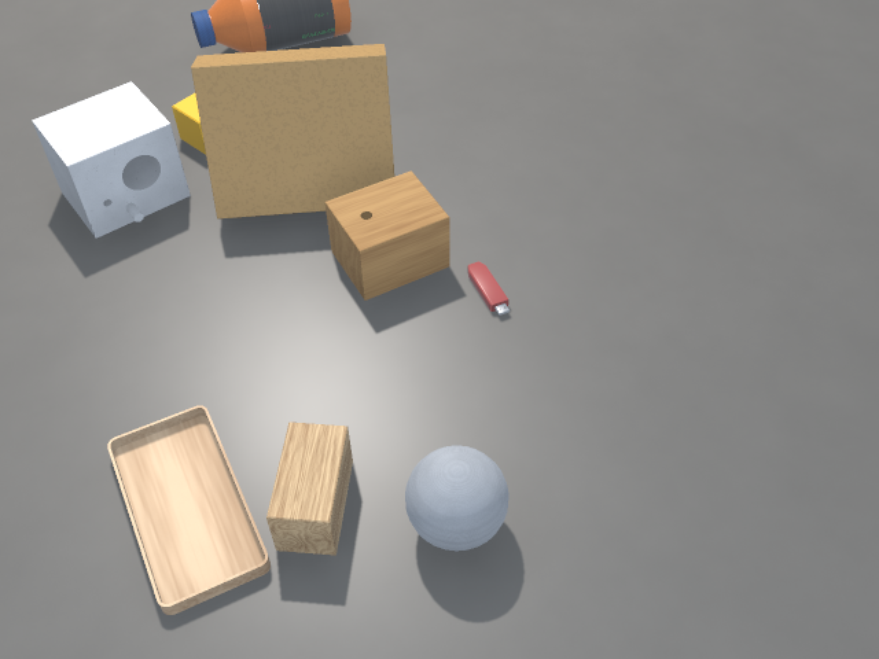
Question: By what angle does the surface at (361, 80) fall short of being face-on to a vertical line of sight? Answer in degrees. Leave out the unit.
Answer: 70

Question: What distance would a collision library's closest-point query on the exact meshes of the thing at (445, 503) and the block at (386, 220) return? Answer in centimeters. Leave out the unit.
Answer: 15

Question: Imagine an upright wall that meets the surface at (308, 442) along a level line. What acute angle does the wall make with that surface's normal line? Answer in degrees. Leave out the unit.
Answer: 0

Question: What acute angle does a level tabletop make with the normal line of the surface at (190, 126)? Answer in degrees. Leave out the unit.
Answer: 1

